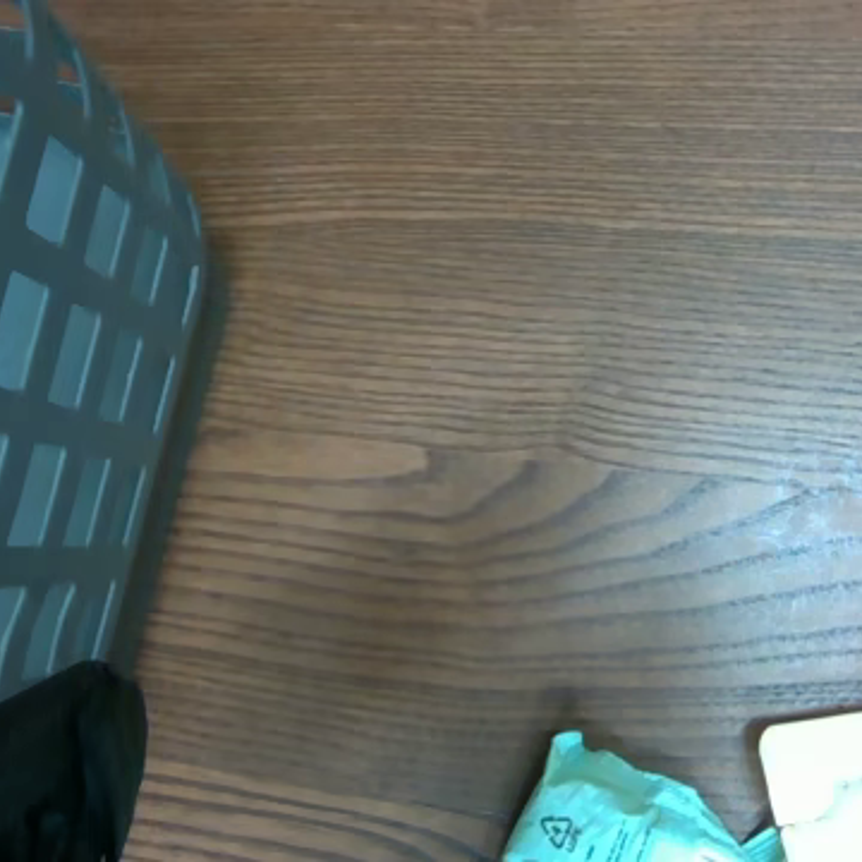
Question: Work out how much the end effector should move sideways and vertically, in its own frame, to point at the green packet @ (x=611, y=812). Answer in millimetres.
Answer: 31 millimetres right; 133 millimetres down

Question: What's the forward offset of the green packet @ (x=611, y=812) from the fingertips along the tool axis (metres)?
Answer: 0.088 metres

